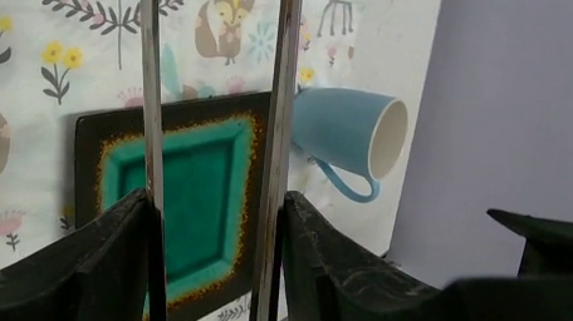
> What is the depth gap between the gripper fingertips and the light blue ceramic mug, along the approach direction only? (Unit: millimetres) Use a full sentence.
Ignoring sideways offset, the light blue ceramic mug is ahead of the fingertips along the tool axis by 220 millimeters.
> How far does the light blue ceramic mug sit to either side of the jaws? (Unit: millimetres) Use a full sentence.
Laterally, the light blue ceramic mug lies away from the gripper tips by 115 millimeters right.
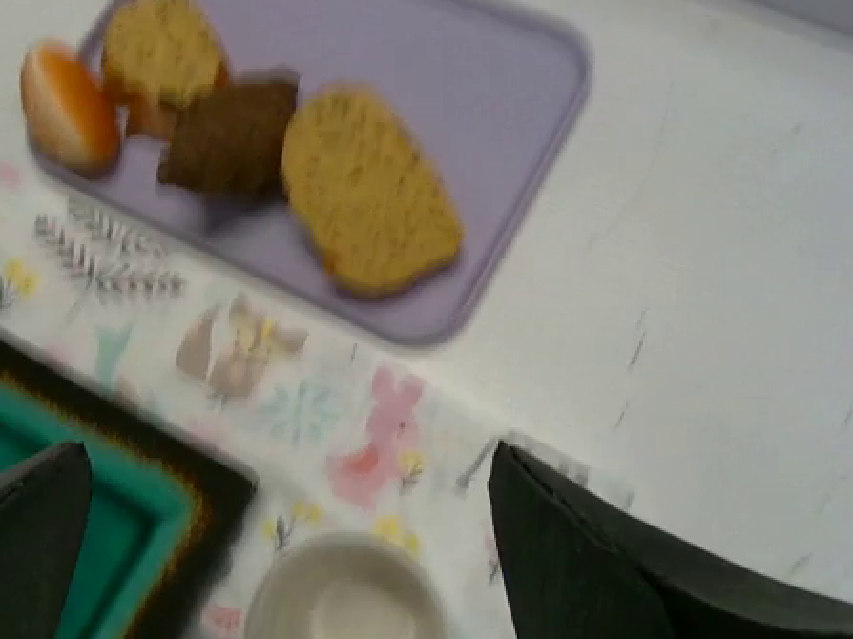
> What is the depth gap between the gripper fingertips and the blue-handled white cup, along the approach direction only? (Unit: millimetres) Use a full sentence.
Ignoring sideways offset, the blue-handled white cup is ahead of the fingertips along the tool axis by 35 millimeters.
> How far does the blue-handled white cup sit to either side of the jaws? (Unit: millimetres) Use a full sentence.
Laterally, the blue-handled white cup lies away from the gripper tips by 16 millimeters right.
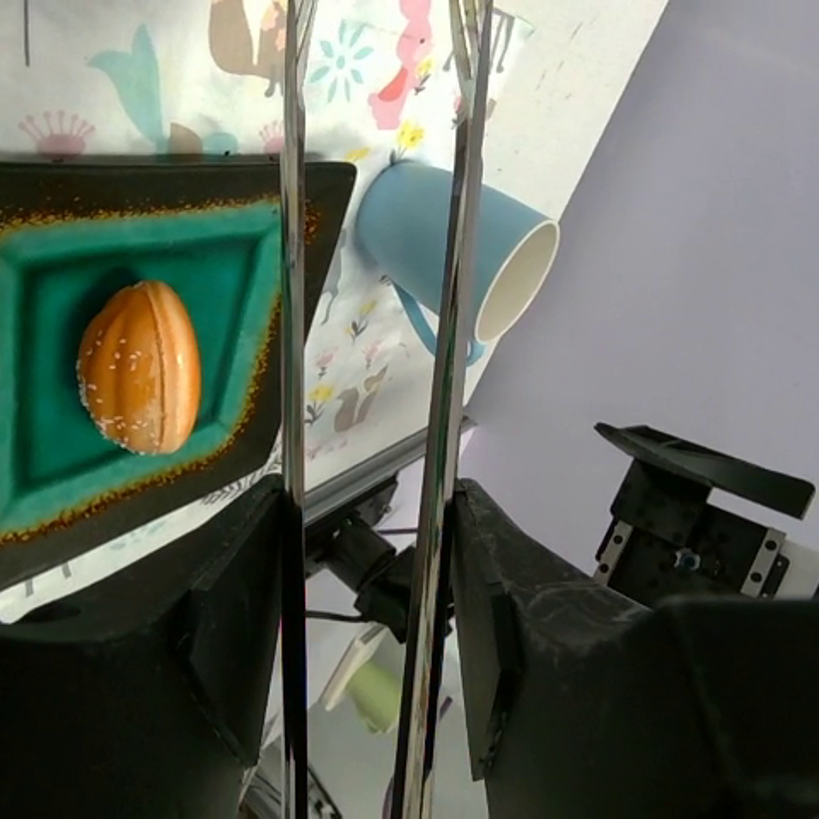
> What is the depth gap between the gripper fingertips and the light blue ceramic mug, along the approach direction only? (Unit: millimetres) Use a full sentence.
Ignoring sideways offset, the light blue ceramic mug is ahead of the fingertips along the tool axis by 268 millimeters.
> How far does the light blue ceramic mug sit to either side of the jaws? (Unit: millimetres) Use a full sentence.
Laterally, the light blue ceramic mug lies away from the gripper tips by 12 millimeters right.
